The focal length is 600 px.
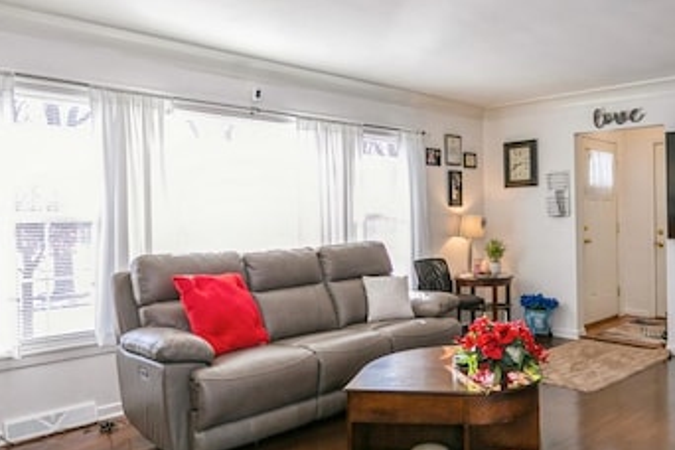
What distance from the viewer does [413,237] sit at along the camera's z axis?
591 cm

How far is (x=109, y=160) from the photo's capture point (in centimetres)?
424

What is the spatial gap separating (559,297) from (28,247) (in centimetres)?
469

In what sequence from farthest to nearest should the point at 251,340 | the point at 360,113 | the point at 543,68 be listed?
the point at 360,113
the point at 543,68
the point at 251,340

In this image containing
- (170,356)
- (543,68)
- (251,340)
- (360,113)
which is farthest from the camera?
(360,113)

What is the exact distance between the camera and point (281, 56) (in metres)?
4.69

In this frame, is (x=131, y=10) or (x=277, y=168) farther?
(x=277, y=168)

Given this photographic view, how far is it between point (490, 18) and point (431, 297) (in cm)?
227

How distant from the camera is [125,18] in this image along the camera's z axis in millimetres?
3933

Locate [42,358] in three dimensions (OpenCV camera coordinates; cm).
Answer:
(-174, 81, 402)

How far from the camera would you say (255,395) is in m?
3.44

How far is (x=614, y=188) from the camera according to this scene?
6.81 m

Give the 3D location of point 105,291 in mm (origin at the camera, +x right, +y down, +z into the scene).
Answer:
(-1451, 427, 4206)

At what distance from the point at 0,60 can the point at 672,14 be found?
4.00m

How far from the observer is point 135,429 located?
3.97m

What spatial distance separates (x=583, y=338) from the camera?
5805mm

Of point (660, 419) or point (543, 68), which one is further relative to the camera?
point (543, 68)

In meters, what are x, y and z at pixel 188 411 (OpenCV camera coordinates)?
(-0.76, 0.98, 3.36)

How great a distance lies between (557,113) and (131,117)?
4050 millimetres

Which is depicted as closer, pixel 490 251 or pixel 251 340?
pixel 251 340

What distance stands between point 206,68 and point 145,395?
2.41 m

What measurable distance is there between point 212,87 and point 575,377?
3578 millimetres

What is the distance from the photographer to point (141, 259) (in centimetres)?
406
